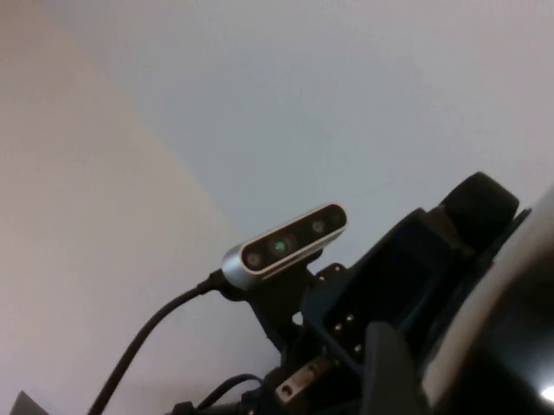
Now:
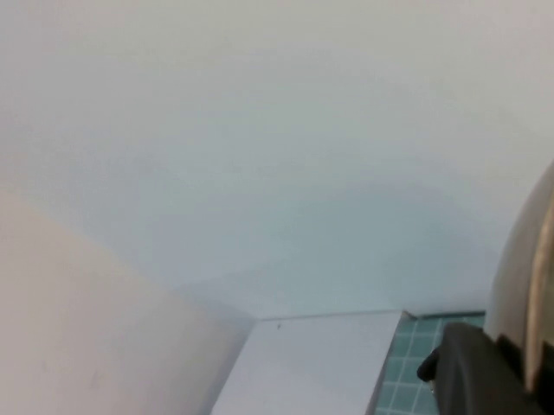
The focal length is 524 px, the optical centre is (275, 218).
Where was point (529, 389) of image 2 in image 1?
on the gripper
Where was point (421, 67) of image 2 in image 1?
out of view
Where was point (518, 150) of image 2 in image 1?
out of view
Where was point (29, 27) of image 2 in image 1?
out of view
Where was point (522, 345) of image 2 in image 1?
on the gripper
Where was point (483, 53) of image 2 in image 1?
out of view
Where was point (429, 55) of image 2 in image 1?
out of view
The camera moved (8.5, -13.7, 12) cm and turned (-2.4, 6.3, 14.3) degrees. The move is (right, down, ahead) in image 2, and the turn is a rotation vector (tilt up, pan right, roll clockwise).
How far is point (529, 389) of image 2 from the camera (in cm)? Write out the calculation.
In image 1: it moves with the camera, so can't triangulate
Estimated depth ≈ 9.0 cm
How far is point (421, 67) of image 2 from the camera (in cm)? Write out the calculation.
In image 1: out of view, so can't triangulate
Estimated depth ≈ 42.6 cm
